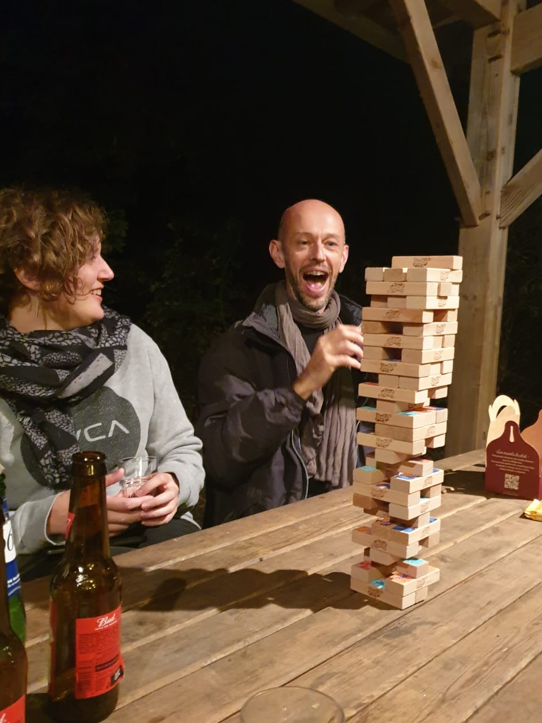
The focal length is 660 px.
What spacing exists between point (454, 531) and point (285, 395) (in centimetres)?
68

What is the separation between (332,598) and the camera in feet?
3.84

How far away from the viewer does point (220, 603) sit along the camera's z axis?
114 cm

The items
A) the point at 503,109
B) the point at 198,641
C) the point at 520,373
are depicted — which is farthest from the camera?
the point at 520,373

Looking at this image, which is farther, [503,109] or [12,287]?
[503,109]

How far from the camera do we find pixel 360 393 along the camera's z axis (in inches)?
47.0

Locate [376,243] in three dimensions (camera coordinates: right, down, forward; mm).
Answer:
(921, -1021, 5812)

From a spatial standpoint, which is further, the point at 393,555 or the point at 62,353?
the point at 62,353

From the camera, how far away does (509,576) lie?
1285mm

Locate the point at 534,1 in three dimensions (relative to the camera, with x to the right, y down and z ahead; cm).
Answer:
(143, -195, 367)

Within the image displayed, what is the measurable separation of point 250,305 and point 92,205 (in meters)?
2.92

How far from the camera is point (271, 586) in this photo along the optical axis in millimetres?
1206

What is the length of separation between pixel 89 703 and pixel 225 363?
1503 mm

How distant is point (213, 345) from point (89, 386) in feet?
2.04

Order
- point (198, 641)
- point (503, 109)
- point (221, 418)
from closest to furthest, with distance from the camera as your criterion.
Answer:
1. point (198, 641)
2. point (221, 418)
3. point (503, 109)

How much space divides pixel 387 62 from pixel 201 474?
17.0ft

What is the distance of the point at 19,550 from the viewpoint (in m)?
1.47

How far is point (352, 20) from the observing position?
3523 millimetres

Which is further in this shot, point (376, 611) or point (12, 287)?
point (12, 287)

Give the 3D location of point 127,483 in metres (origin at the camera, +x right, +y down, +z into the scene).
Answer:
(-0.33, 0.28, 1.54)

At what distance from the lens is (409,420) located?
112 cm

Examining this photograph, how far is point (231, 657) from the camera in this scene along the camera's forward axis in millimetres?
963

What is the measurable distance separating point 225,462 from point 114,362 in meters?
0.51
